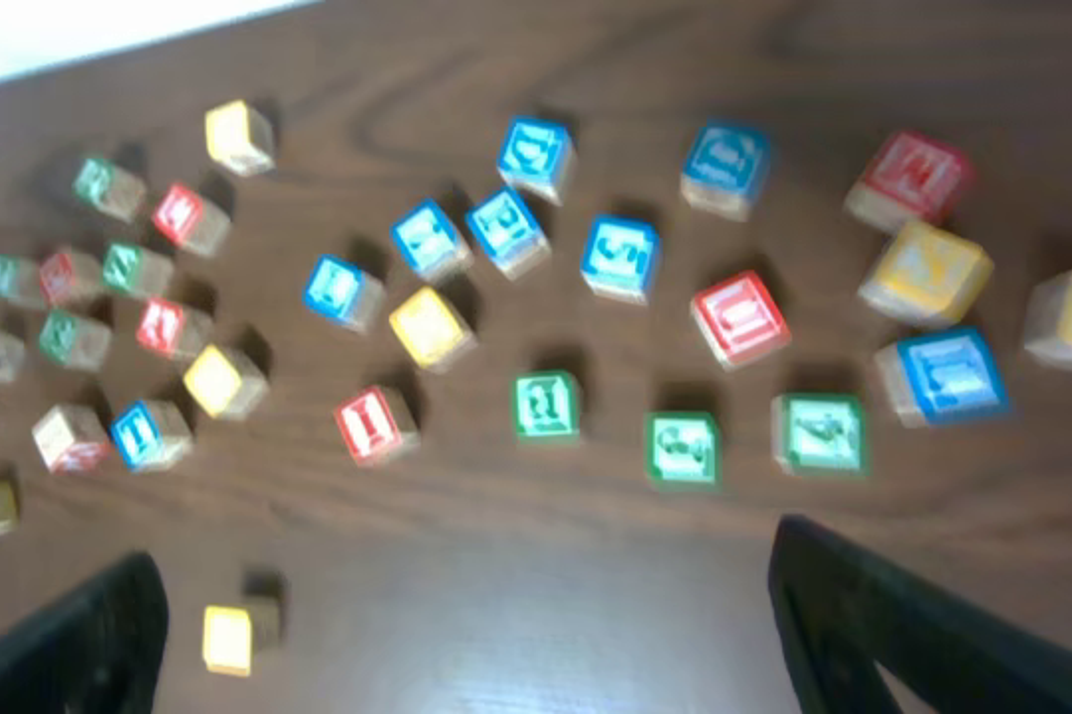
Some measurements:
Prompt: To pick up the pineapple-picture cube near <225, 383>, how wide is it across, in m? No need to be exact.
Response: 0.04 m

